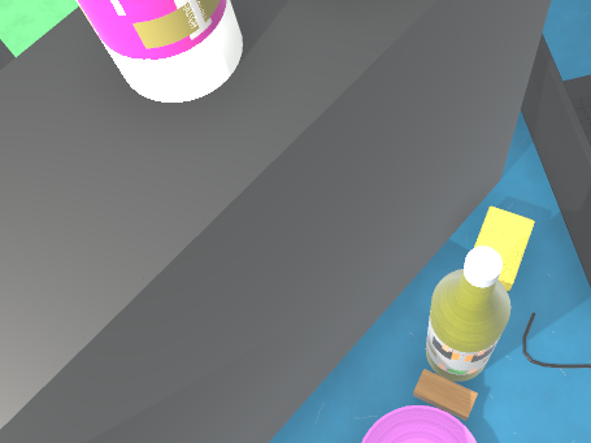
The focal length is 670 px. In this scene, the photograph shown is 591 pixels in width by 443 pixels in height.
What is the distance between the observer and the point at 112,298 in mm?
362

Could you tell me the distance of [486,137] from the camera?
0.697m

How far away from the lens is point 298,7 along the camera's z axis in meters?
0.425

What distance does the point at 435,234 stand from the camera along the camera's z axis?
793 millimetres

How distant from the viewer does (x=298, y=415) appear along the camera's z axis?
80.2 centimetres

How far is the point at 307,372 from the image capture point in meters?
0.730

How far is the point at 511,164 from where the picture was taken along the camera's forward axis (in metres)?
0.894

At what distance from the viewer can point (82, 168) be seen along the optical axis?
39.8 centimetres

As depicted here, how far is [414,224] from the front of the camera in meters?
0.693
